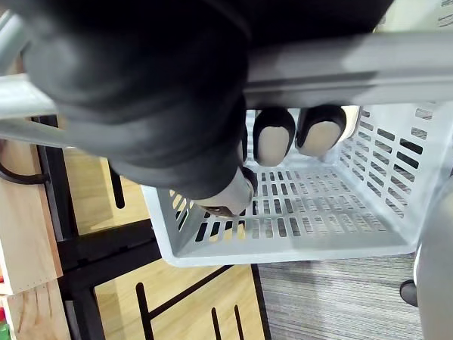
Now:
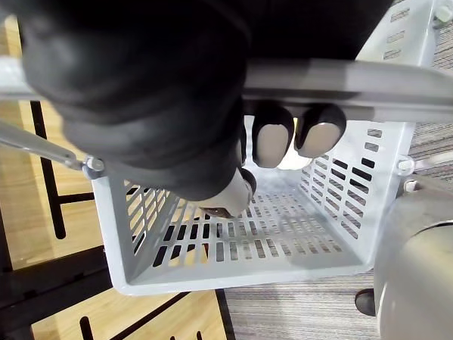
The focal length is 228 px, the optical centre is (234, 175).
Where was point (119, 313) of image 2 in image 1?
[169, 282]
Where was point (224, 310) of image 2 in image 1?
[258, 288]
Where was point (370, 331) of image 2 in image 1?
[413, 325]
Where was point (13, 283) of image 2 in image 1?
[79, 247]
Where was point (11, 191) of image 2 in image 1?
[77, 160]
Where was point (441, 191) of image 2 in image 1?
out of view
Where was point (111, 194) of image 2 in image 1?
hidden
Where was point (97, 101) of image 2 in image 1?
on the gripper
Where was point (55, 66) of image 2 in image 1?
on the gripper
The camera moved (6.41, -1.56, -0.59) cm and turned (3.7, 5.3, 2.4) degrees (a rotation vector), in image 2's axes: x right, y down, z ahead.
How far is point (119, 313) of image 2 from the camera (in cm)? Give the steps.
Same point in image 1: (169, 282)
Lens distortion: small
Without the rotation = (169, 282) rotated by (-3.7, -5.3, -2.4) degrees = (148, 308)
Parallax in x = 148 - 119 = 29 px
Pixels from centre = 148 - 234 = -86 px
Depth = (focal length * move right - pixels from centre * move ahead) / parallax = (228 * 6.41 - (-86) * (-0.59)) / 29 = (1461.48 - 50.74) / 29 = 1410.74 / 29 = 48.6 cm
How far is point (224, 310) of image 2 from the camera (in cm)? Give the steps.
Same point in image 1: (258, 288)
Lens distortion: small
Without the rotation = (258, 288) rotated by (-3.7, -5.3, -2.4) degrees = (242, 305)
Parallax in x = 242 - 224 = 18 px
Pixels from centre = 242 - 234 = 8 px
Depth = (focal length * move right - pixels from centre * move ahead) / parallax = (228 * 6.41 - 8 * (-0.59)) / 18 = (1461.48 - (-4.72)) / 18 = 1466.2 / 18 = 81.5 cm
